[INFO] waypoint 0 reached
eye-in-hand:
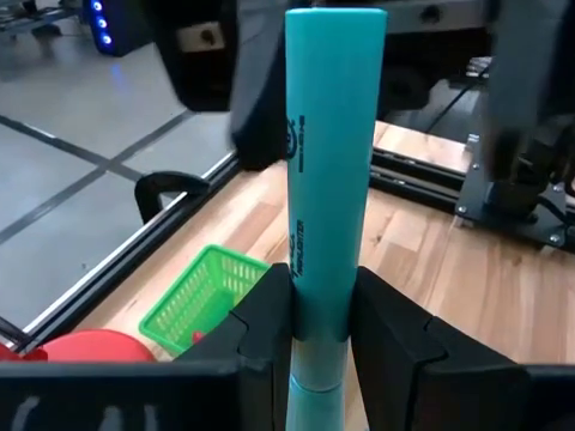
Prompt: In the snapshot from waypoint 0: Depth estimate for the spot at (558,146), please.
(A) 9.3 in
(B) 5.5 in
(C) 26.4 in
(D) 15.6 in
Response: (D)

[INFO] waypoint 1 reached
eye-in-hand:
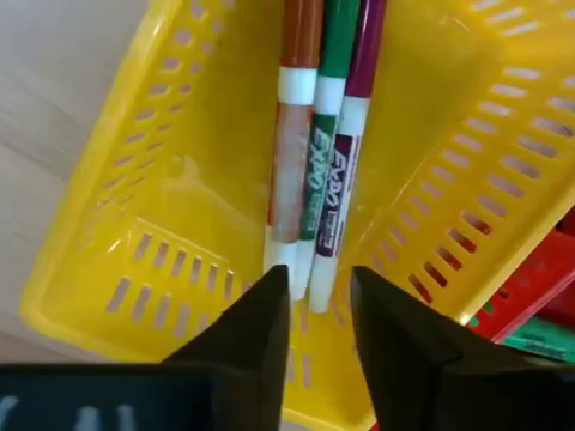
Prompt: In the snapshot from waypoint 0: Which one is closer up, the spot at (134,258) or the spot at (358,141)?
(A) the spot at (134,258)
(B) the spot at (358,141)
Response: (B)

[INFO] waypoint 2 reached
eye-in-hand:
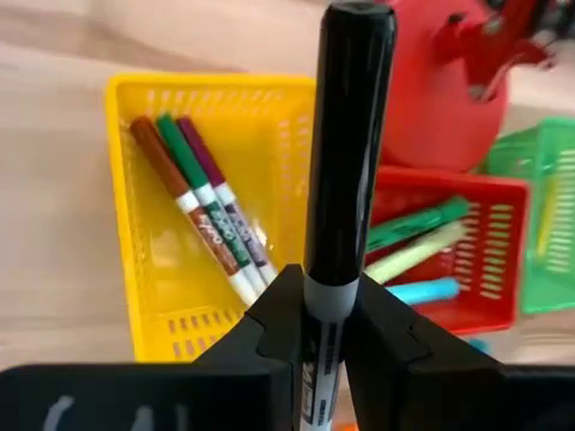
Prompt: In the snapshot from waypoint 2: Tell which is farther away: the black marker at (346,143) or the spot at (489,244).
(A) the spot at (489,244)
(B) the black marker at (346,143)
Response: (A)

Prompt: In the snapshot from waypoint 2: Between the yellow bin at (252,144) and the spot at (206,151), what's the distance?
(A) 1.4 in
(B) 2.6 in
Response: (A)

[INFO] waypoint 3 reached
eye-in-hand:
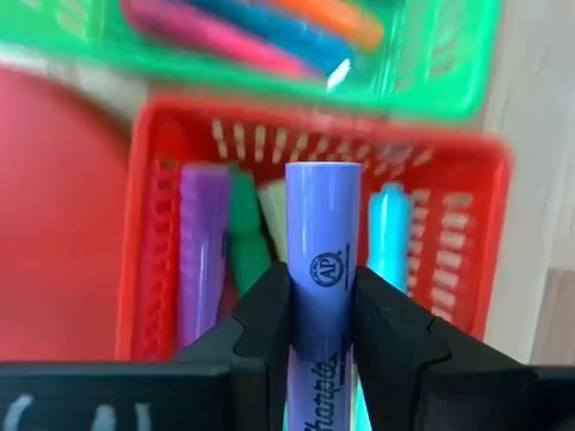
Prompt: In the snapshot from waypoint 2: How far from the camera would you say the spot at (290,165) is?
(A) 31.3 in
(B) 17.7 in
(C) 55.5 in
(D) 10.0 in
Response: (D)

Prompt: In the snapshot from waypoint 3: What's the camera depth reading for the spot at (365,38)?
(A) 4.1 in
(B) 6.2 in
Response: (B)

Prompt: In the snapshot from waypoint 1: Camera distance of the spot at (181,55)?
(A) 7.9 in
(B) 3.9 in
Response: (B)

